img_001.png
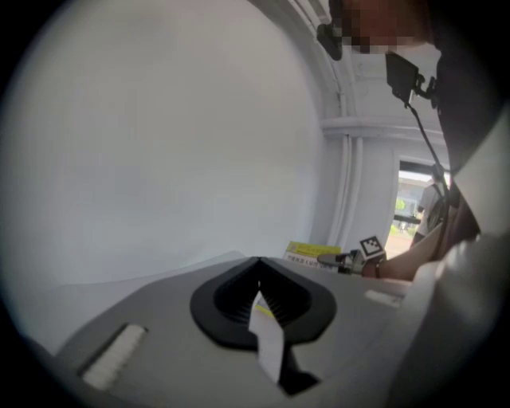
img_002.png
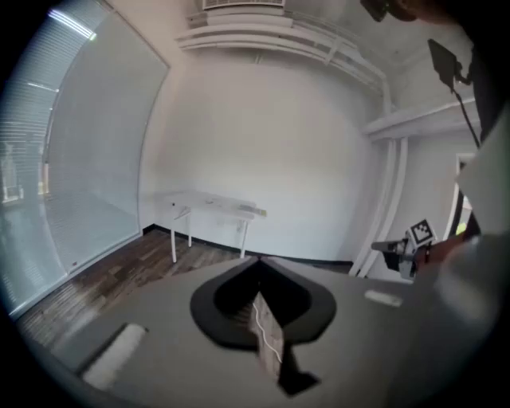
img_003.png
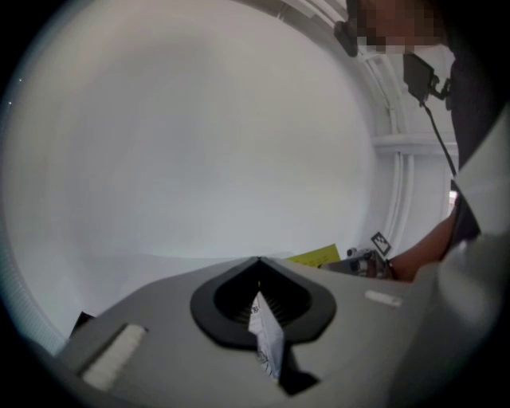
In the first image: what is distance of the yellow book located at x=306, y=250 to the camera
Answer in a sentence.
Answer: Measured from the camera, the yellow book located at x=306, y=250 is 38 centimetres away.
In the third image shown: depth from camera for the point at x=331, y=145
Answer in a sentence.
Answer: The distance between the lens and the point at x=331, y=145 is 70 centimetres.
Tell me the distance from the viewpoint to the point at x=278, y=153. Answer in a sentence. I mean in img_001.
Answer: The z-distance from the camera to the point at x=278, y=153 is 71 centimetres.
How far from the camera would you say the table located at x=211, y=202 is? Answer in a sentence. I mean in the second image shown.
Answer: The table located at x=211, y=202 sits 98 centimetres from the camera.
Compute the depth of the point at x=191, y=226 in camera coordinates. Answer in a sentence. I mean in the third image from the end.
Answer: The distance from the camera to the point at x=191, y=226 is 41 centimetres.
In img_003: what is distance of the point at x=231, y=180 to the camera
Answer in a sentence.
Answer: From the lens, the point at x=231, y=180 is about 49 centimetres away.
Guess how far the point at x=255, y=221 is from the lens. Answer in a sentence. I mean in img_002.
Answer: The point at x=255, y=221 is at a depth of 137 centimetres.
